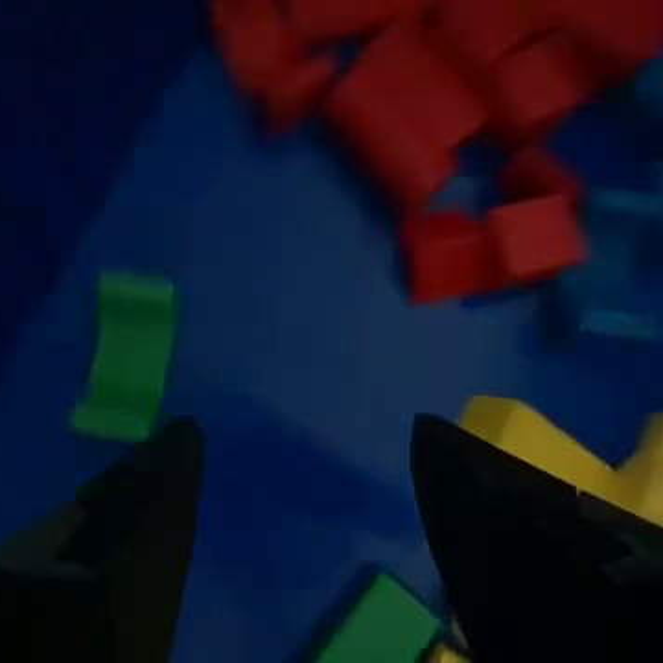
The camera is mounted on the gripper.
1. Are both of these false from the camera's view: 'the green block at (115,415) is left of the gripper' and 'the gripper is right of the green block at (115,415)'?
no
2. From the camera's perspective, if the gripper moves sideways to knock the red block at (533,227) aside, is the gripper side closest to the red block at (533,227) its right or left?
right
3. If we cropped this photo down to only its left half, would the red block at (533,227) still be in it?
no
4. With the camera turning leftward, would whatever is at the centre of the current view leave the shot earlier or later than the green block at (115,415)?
earlier
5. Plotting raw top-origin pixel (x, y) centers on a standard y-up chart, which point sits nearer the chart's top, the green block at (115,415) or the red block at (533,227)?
the green block
